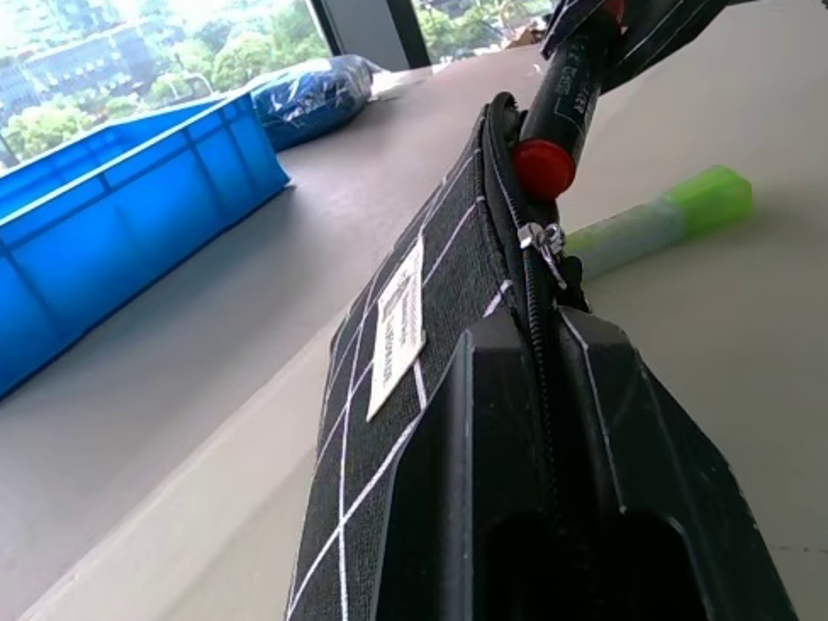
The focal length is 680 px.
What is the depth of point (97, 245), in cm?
42.8
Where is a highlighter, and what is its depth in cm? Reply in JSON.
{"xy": [665, 216], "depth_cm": 28.0}
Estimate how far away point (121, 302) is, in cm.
44.2
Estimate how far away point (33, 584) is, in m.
0.229
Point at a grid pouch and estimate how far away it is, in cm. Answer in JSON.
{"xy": [428, 340], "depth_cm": 14.5}
